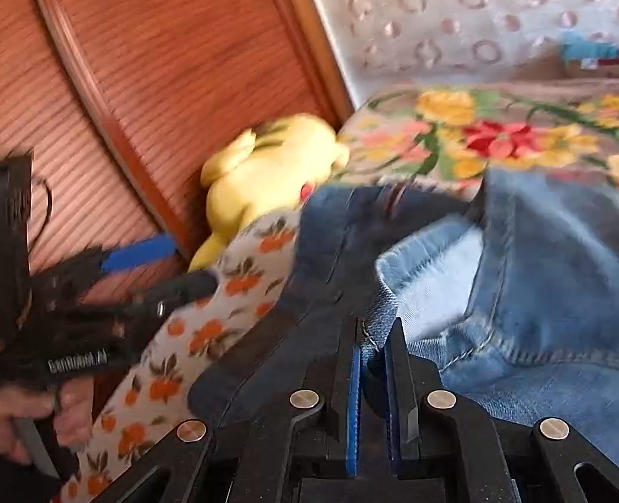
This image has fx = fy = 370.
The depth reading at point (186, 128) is 0.838 metres.
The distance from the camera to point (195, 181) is 0.874 metres.
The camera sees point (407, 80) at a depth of 1.946 metres.
